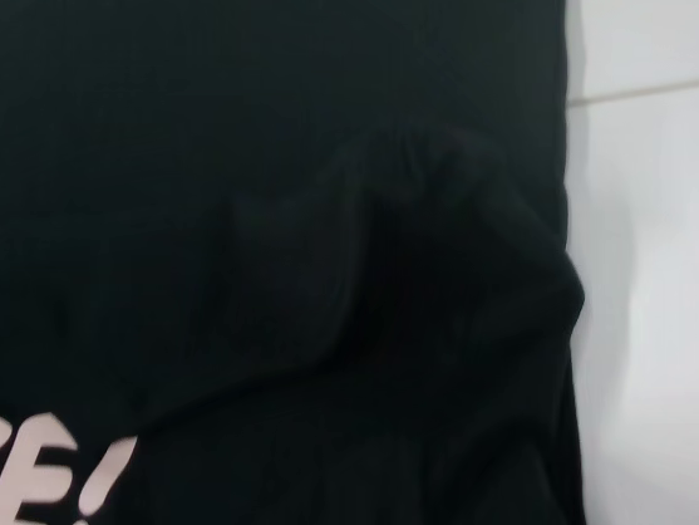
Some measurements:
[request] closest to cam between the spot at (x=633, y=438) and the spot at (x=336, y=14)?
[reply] the spot at (x=633, y=438)
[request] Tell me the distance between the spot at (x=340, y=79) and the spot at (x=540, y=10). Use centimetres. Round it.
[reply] 9 centimetres
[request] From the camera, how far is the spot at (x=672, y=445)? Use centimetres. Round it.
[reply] 22 centimetres
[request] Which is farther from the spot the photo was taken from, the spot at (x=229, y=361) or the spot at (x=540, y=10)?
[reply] the spot at (x=540, y=10)
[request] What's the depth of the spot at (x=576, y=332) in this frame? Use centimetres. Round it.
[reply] 25 centimetres
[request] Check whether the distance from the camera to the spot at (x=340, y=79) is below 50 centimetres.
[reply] yes
